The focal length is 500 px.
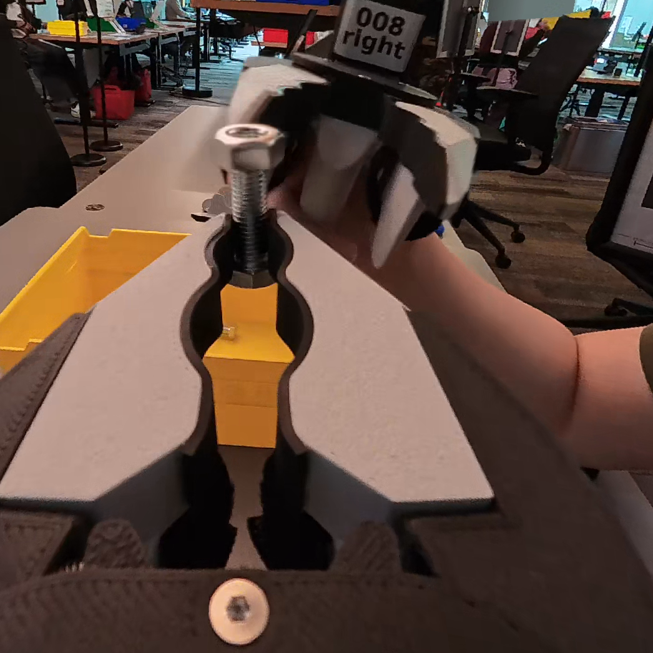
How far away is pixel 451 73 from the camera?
2091 mm

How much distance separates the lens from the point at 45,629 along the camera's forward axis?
5.0 cm

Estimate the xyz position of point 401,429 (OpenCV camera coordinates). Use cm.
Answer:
(1.0, 1.4, 7.8)

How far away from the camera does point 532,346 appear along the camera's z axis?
1.296 ft

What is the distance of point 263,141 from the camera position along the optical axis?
11.6cm

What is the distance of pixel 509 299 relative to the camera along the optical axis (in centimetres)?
40.2

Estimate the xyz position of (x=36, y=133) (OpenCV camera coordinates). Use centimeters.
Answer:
(-67.3, -45.1, 103.3)

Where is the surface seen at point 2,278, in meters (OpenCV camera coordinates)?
(-0.413, -0.063, 0.585)

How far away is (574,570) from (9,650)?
6.0 centimetres

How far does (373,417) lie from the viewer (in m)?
0.079

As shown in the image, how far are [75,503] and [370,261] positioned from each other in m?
0.233

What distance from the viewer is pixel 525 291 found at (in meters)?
2.314

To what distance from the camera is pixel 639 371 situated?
38.2cm

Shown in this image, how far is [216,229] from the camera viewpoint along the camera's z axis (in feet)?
0.389
